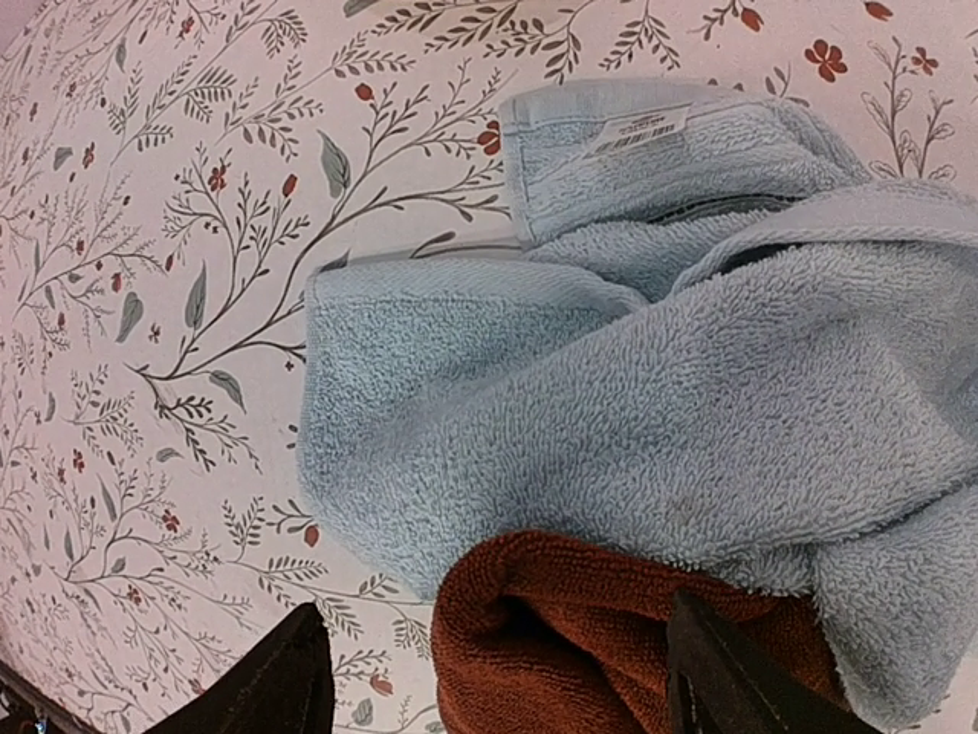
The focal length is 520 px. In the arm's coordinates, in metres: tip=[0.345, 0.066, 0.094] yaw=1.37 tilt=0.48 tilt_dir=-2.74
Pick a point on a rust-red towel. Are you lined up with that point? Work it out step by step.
Rust-red towel: at (596, 626)
Going straight down, the gripper lands at: (508, 611)
Error right in the picture ≈ 0.019 m
Error up in the picture ≈ -0.001 m
Picture right, in the arm's axes = (cos(yaw), sin(yaw)) = (cos(1.37), sin(1.37)) = (0.199, 0.980)
Picture up, in the arm's axes = (-sin(yaw), cos(yaw)) = (-0.980, 0.199)
Move = error right · picture right + error up · picture up = 0.019 · (0.199, 0.980) + (-0.001) · (-0.980, 0.199) = (0.005, 0.018) m
New position = tip + move = (0.345, 0.066) + (0.005, 0.018) = (0.350, 0.084) m
Length of the move = √(0.005² + 0.018²) = 0.019 m
Lined up (within 0.02 m)? 0.019 < 0.02, so yes
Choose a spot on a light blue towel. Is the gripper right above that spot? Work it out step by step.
Light blue towel: at (657, 398)
Going straight down, the gripper lands at: (508, 611)
Error right in the picture ≈ 0.029 m
Error up in the picture ≈ 0.044 m
Picture right, in the arm's axes = (cos(yaw), sin(yaw)) = (cos(1.37), sin(1.37)) = (0.199, 0.980)
Picture up, in the arm's axes = (-sin(yaw), cos(yaw)) = (-0.980, 0.199)
Move = error right · picture right + error up · picture up = 0.029 · (0.199, 0.980) + 0.044 · (-0.980, 0.199) = (-0.037, 0.037) m
New position = tip + move = (0.345, 0.066) + (-0.037, 0.037) = (0.308, 0.103) m
Length of the move = √((-0.037)² + 0.037²) = 0.052 m
Lined up (within 0.02 m)? 0.052 ≥ 0.02, so no
